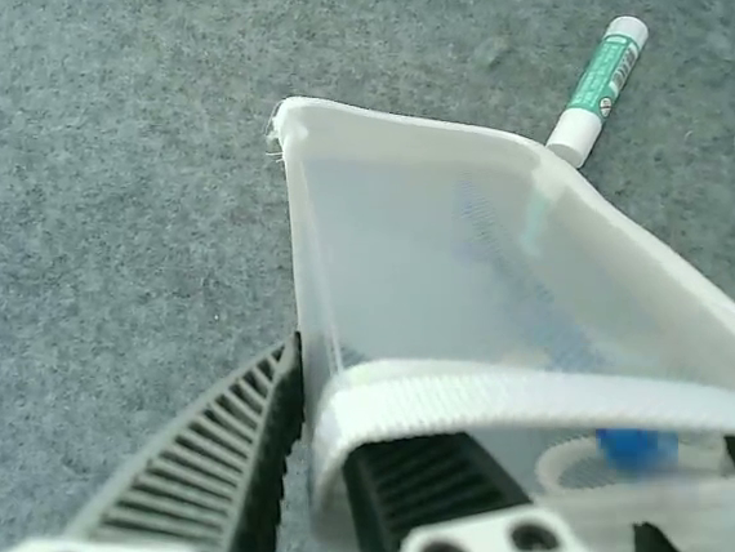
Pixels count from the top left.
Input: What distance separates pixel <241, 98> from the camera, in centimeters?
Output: 26.5 centimeters.
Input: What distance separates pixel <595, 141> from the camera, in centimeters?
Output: 26.5 centimeters.
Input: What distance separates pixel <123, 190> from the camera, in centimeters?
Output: 25.3 centimeters.
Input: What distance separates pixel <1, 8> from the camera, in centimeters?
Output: 27.2 centimeters.
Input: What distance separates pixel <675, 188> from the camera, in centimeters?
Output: 26.1 centimeters.
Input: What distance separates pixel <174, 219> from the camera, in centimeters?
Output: 25.0 centimeters.
